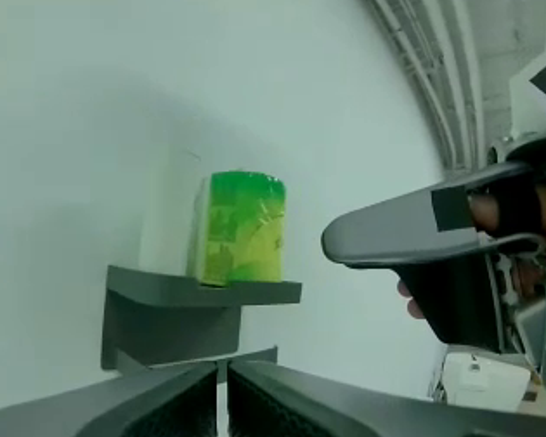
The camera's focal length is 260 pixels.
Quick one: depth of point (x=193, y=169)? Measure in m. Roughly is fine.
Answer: Looking through the camera, point (x=193, y=169) is about 0.19 meters away.
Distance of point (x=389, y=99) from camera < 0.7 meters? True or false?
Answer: false
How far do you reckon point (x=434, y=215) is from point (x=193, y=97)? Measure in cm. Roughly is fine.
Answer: Straight-line distance, point (x=434, y=215) to point (x=193, y=97): 28 centimeters.
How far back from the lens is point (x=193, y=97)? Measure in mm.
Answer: Point (x=193, y=97) sits 288 millimeters from the camera.
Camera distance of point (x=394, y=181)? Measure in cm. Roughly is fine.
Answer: The range from the camera to point (x=394, y=181) is 93 centimeters.
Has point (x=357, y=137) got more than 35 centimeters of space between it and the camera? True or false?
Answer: true
